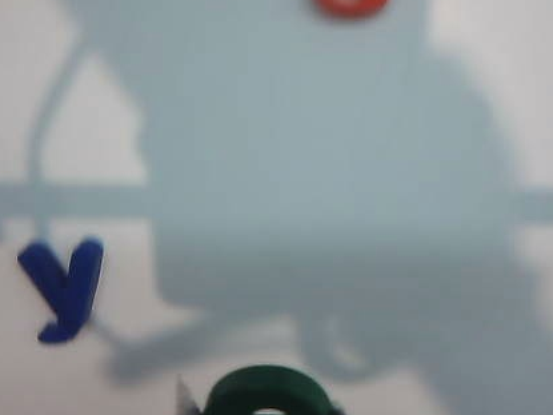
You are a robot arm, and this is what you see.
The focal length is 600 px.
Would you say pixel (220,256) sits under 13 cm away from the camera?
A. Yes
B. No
B
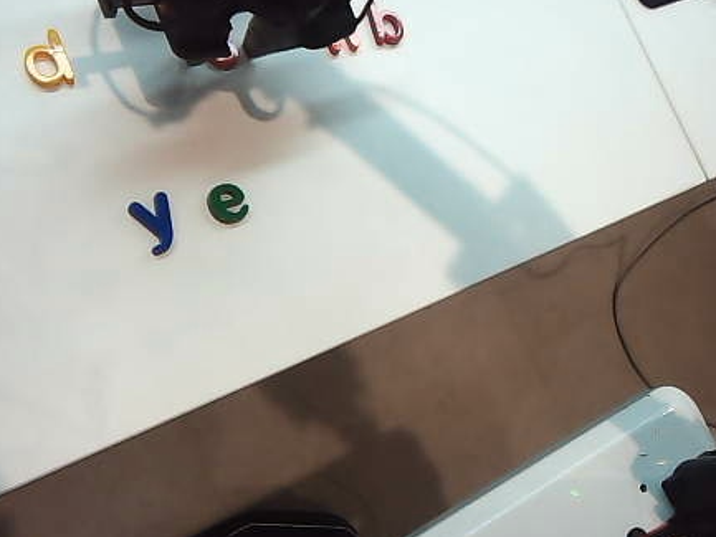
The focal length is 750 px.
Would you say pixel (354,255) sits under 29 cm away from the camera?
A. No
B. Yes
A
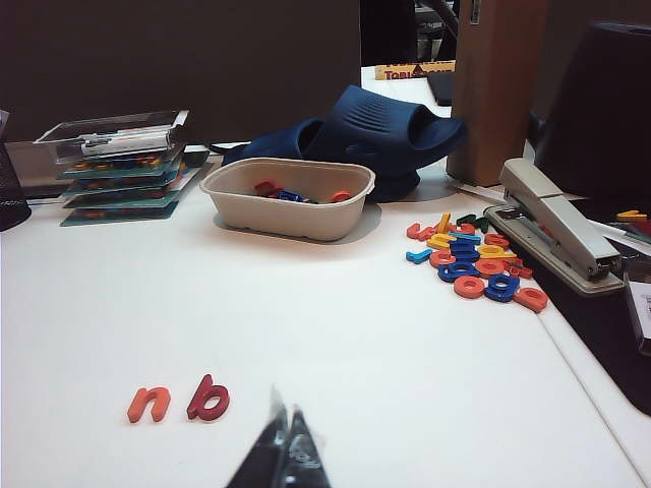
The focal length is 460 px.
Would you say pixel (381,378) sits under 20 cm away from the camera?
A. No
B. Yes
A
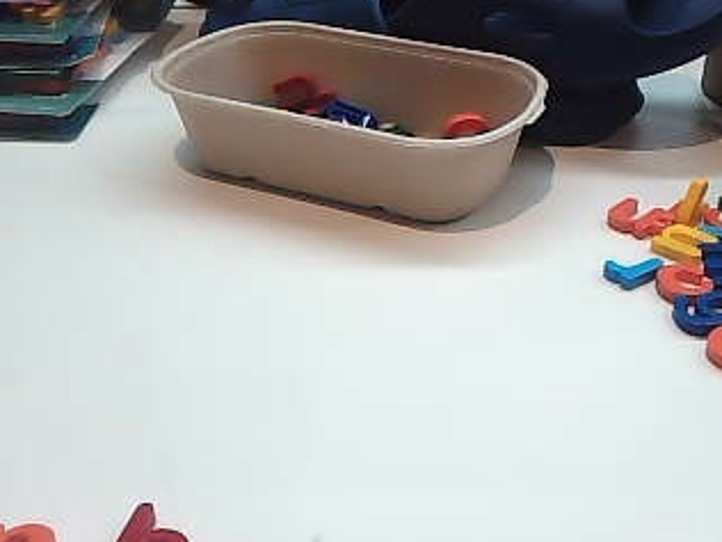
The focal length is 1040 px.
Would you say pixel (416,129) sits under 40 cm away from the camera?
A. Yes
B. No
B
